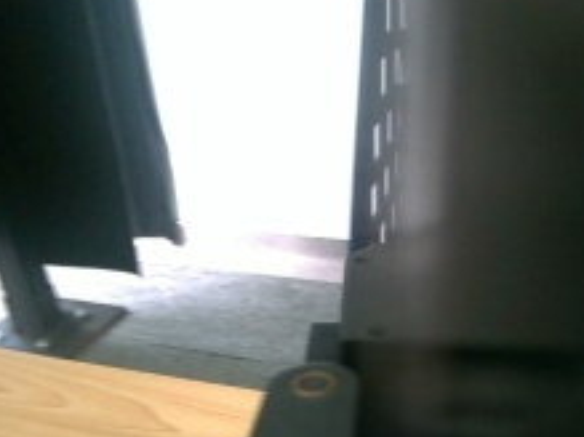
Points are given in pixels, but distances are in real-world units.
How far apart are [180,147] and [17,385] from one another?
1.560 metres

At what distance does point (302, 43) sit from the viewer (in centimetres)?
170.2

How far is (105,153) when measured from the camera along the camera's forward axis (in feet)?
4.738

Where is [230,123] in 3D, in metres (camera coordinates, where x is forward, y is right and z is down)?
(1.859, -0.180, -0.289)

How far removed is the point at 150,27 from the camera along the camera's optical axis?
5.931 feet

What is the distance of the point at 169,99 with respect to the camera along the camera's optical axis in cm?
188.0

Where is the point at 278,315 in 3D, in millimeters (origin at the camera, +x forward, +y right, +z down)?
(1593, -31, 267)

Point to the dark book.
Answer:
[508,139]

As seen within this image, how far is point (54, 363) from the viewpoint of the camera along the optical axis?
0.444m

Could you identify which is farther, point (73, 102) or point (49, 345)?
point (49, 345)

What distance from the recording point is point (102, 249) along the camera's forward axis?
153.1cm

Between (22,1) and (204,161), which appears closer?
(22,1)

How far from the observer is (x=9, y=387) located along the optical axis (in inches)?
16.66

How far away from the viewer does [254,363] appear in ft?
4.618

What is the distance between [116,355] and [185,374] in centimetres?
20.4

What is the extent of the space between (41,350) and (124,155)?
528 millimetres

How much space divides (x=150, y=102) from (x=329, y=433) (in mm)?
1861

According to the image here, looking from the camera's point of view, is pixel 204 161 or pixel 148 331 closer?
pixel 148 331
